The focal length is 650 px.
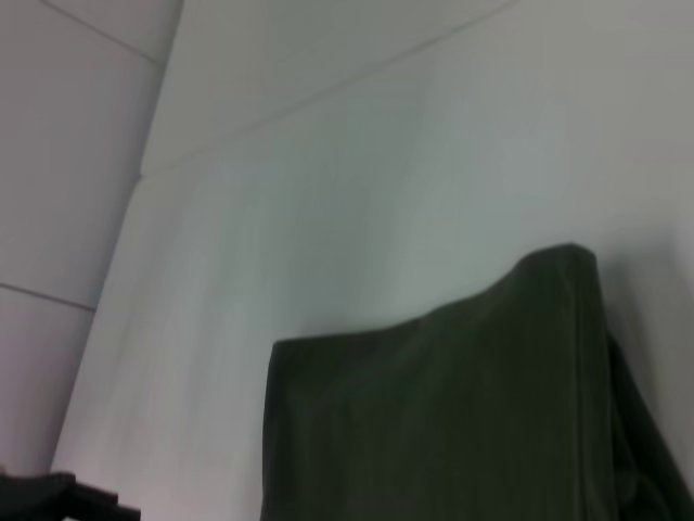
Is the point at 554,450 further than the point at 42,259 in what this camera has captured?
No

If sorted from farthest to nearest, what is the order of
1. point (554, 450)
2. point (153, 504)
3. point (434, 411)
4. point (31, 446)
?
point (31, 446)
point (153, 504)
point (434, 411)
point (554, 450)

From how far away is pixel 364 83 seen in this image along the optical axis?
0.562 m

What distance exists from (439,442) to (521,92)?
224mm

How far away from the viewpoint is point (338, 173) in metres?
0.548

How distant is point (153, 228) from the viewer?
33.41 inches

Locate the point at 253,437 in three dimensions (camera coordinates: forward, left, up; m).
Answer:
(0.522, 0.080, -0.138)

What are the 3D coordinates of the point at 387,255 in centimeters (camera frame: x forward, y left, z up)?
(46.7, -2.4, 0.6)

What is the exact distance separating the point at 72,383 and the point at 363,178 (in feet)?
2.022

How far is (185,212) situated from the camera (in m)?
0.780

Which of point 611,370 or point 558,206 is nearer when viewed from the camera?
point 611,370

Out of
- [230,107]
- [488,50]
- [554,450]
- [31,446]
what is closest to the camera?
[554,450]

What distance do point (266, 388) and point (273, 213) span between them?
19.2 centimetres

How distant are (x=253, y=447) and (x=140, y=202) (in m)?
0.512

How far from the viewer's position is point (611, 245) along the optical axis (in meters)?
0.336

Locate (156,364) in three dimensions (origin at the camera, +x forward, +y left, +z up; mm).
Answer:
(714, 213, -109)

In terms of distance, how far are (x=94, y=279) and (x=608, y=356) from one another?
817 mm

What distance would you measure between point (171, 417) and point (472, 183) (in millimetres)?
393

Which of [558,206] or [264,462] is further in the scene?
[264,462]

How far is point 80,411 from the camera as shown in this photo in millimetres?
851

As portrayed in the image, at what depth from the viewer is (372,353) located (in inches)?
16.70

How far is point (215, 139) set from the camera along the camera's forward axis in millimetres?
777

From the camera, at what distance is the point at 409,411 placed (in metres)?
0.362
